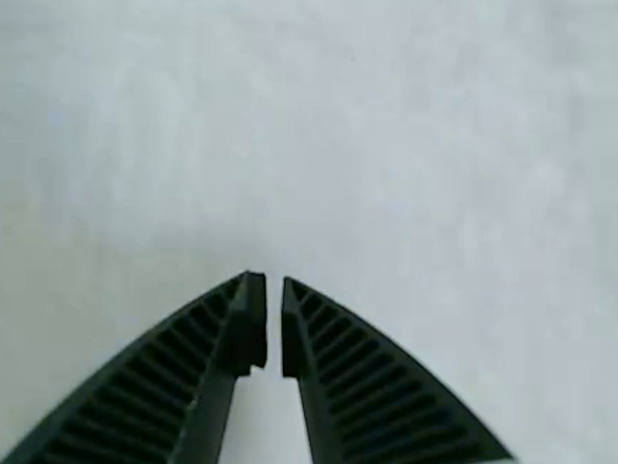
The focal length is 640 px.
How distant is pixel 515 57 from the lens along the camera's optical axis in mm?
163

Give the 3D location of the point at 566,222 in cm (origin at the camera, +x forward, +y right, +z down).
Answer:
(15.5, 6.2, -0.2)

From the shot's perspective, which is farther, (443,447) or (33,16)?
(33,16)

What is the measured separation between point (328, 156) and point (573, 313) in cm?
6.9

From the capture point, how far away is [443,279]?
15.6 cm

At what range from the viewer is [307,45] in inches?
6.64

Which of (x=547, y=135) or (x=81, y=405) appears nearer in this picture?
(x=81, y=405)

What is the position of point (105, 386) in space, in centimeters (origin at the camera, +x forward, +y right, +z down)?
(9.7, -3.1, 2.3)

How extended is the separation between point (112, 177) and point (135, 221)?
1.4cm

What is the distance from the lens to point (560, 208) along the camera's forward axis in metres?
0.156

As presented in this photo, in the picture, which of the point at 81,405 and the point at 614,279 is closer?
the point at 81,405

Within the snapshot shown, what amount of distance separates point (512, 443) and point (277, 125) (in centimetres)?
9.5

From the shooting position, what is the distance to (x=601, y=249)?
15.3 centimetres

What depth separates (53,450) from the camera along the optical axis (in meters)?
0.086

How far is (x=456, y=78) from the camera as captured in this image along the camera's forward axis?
0.536 ft

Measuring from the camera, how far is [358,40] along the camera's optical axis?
16.7cm

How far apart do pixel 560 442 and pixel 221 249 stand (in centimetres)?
9.1

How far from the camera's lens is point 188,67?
0.560 feet

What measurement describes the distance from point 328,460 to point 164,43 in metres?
0.125

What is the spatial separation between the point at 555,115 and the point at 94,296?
12.5cm

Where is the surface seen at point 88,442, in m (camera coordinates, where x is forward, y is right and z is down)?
(0.087, -0.030, 0.028)
